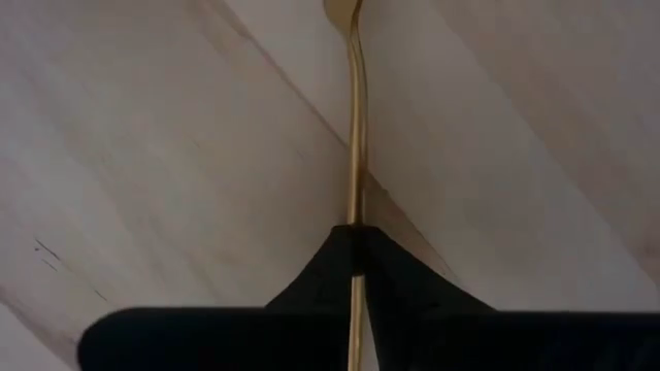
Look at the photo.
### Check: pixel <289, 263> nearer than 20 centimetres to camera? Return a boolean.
true

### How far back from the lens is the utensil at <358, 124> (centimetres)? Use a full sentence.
In camera coordinates, the utensil at <358, 124> has a depth of 10 centimetres.

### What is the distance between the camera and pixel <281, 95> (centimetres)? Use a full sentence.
The distance between the lens and pixel <281, 95> is 11 centimetres.

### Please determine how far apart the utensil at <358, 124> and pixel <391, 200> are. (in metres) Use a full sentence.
In the real scene, the utensil at <358, 124> and pixel <391, 200> are separated by 0.03 metres, point to point.

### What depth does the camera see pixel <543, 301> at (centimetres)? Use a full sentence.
The estimated depth of pixel <543, 301> from the camera is 11 centimetres.

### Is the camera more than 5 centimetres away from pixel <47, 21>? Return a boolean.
true

